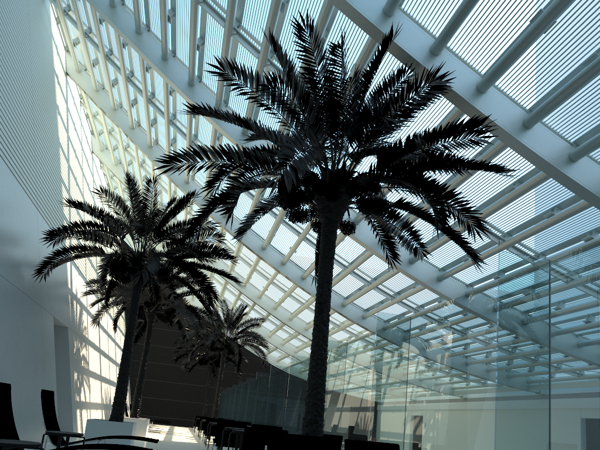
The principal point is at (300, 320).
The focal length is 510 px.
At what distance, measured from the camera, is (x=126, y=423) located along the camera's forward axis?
1150 cm

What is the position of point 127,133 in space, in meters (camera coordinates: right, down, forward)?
(-6.51, -7.03, 19.28)

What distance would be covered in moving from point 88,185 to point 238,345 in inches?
401

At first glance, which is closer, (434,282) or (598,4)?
(434,282)

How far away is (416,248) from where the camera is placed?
963 centimetres

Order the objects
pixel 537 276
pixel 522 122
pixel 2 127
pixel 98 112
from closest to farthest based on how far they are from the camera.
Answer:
pixel 537 276 → pixel 522 122 → pixel 2 127 → pixel 98 112

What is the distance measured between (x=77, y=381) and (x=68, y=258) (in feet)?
16.9

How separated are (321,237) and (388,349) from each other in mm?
2031

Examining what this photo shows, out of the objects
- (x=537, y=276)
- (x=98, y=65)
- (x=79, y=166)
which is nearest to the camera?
(x=537, y=276)

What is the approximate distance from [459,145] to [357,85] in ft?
6.96

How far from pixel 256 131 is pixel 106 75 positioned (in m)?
12.6

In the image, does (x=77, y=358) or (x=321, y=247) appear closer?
(x=321, y=247)

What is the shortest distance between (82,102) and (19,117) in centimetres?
1173

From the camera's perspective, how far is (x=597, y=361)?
3.87 metres

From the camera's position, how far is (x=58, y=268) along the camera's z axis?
15043 mm

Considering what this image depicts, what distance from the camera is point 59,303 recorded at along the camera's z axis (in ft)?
48.4

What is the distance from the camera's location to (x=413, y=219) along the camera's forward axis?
12328 mm

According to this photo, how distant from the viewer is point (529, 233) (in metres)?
10.6

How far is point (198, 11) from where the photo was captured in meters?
11.2

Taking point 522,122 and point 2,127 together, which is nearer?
point 522,122

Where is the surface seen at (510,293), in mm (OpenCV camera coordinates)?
(1819, -226, 4411)

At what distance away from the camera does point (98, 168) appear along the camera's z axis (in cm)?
2701

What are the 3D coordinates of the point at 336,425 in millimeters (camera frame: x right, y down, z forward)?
(682, 1999, 9670)
